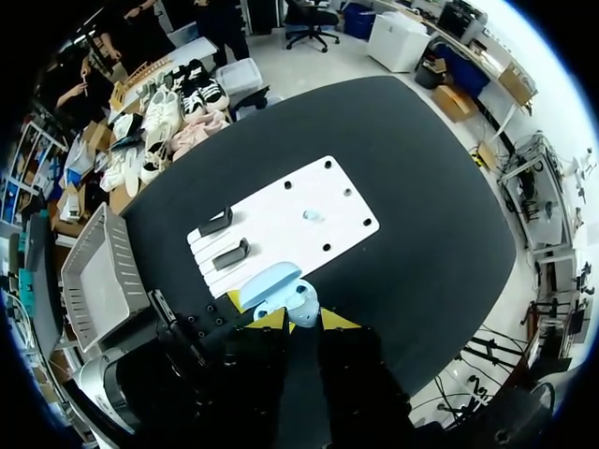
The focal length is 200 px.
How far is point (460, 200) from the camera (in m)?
0.340
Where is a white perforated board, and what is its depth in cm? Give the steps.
Location: (269, 219)
Endpoints: (257, 192), (304, 274)
Size in pixels = √((304 - 257)² + (274 - 192)²) = 95 px
Real size ≈ 15.6 cm
Depth = focal length · real size / size in pixels = 200 · 15.6 / 95 = 32.8 cm
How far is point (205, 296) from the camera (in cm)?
29.7
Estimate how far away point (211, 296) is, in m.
0.298
